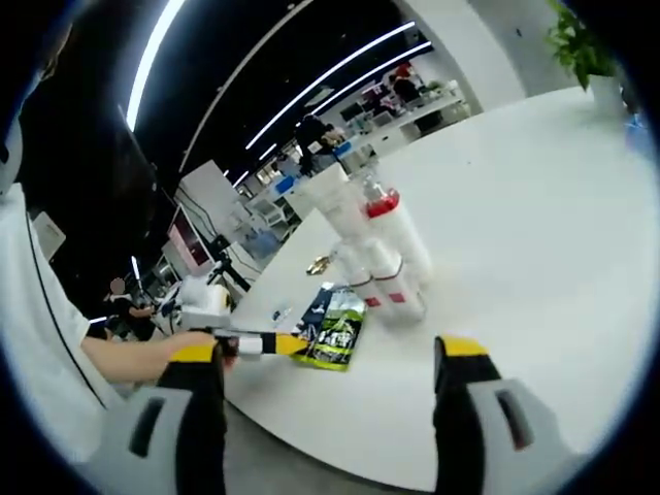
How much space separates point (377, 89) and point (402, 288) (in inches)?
196.38

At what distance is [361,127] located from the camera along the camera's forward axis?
444.5cm

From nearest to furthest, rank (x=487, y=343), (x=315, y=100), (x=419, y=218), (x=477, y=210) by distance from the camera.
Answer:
1. (x=487, y=343)
2. (x=477, y=210)
3. (x=419, y=218)
4. (x=315, y=100)

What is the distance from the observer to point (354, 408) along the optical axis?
0.178 metres

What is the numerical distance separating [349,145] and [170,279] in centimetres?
265.8

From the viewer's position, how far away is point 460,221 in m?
0.304

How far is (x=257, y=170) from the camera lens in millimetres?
4833

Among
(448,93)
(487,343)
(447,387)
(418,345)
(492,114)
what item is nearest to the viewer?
(447,387)

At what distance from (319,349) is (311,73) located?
4847mm

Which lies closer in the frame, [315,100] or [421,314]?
[421,314]

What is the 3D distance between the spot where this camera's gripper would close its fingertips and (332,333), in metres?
0.175

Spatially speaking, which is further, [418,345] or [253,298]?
[253,298]

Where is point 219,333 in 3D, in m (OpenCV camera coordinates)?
(-0.145, 0.117, 0.246)

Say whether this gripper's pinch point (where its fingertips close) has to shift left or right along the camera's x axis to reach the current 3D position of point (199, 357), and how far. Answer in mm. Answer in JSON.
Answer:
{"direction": "left", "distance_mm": 72}

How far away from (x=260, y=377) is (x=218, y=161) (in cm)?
551.1

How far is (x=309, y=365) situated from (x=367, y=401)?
113mm

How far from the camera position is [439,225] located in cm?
33.5

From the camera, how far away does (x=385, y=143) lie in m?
2.101

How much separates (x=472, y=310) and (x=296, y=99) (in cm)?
515.6

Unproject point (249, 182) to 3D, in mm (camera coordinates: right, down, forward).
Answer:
(-1950, -1583, 4929)

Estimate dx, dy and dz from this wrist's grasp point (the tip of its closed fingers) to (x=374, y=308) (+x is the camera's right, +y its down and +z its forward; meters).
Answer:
(0.041, 0.014, 0.103)

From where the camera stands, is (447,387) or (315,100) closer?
(447,387)

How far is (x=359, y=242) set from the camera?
0.208 m

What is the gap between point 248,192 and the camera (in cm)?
499.4

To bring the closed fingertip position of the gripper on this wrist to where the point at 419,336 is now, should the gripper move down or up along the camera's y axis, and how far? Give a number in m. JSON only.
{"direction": "down", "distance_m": 0.043}

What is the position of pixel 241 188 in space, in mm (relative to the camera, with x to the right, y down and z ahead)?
(-2156, -1449, 4977)

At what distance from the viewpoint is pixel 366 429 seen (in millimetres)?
150
